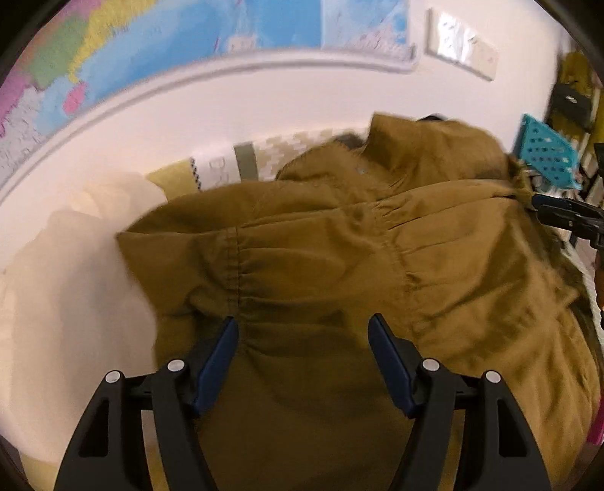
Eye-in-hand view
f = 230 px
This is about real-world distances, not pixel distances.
<question>So how far is the point at 416,300 from the point at 327,108?</question>
<answer>26.0cm.</answer>
<question>Checking: how far is the point at 454,167 from my camera right now?</question>
<answer>21.2cm.</answer>
<question>Which has the larger distance to the camera, the point at 429,142 or the point at 396,206?</question>
<answer>The point at 429,142.</answer>
<question>Range to the point at 204,363?</question>
<answer>7.2cm.</answer>
<question>From the viewpoint of this shot, is the point at 416,300 under 6cm away? Answer yes or no.</question>
<answer>No.</answer>
<question>Say how far the point at 372,285 is from the point at 204,363.</question>
<answer>10.5cm.</answer>
<question>How far are the point at 429,142 and the point at 454,167 from each other?</question>
<answer>3.9cm.</answer>
